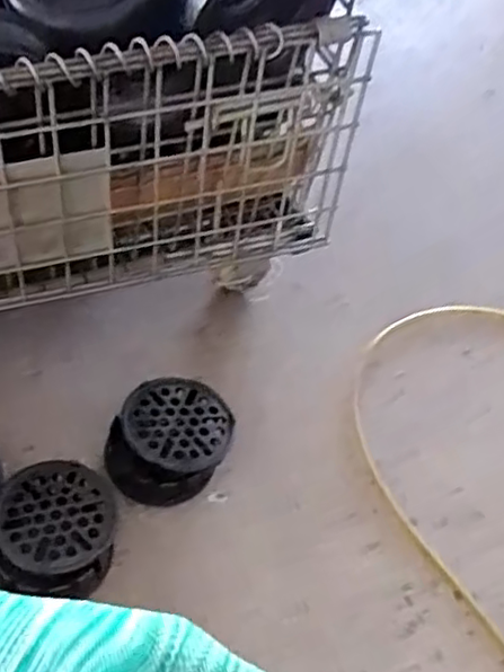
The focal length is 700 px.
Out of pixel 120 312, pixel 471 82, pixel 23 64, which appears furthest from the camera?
pixel 471 82

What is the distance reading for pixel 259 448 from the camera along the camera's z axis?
0.874m

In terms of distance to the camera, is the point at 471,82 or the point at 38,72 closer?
the point at 38,72

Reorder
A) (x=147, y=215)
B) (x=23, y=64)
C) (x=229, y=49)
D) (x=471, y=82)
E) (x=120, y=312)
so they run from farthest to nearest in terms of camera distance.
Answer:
(x=471, y=82) → (x=120, y=312) → (x=147, y=215) → (x=229, y=49) → (x=23, y=64)

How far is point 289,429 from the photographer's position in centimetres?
89.7

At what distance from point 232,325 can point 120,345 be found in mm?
157

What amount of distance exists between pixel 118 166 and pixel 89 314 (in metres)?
0.268

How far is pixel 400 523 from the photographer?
83.5cm

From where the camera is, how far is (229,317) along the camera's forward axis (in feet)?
3.185

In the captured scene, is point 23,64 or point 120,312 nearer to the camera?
point 23,64

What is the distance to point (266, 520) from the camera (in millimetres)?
811

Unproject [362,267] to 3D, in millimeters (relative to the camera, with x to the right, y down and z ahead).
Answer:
(147, -88, 1012)

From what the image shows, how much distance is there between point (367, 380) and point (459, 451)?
0.145 meters

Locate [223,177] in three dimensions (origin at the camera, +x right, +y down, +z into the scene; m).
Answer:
(-0.032, -0.160, 0.761)

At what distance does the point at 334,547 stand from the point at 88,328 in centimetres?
41.1

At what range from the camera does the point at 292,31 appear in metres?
0.681

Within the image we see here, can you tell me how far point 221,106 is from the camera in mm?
696

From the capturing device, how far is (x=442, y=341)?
1.001m

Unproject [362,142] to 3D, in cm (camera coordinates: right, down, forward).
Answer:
(15.2, -27.0, 108.6)

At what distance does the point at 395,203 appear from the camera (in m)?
1.064

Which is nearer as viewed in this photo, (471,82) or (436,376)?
(436,376)

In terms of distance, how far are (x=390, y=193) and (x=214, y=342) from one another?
0.341m

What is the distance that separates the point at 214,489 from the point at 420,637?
276 millimetres
